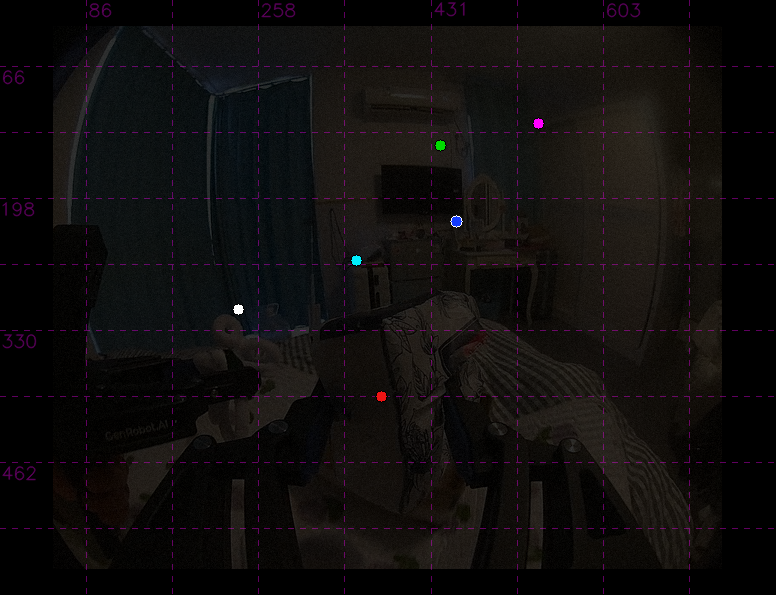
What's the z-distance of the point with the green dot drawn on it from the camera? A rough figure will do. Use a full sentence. The picture puts the point with the green dot drawn on it at a depth of 7 ft.
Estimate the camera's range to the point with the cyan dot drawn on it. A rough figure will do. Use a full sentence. Relative to the camera, the point with the cyan dot drawn on it sits at a depth of 6 ft.
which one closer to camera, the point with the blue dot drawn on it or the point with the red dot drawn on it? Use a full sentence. Of the point with the red dot drawn on it and the point with the blue dot drawn on it, the one nearer the lens is the point with the red dot drawn on it.
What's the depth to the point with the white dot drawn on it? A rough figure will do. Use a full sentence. The distance between the camera and the point with the white dot drawn on it comes out to 7 ft.
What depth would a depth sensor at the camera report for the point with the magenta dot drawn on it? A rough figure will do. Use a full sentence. From the lens, the point with the magenta dot drawn on it is about 6 ft away.
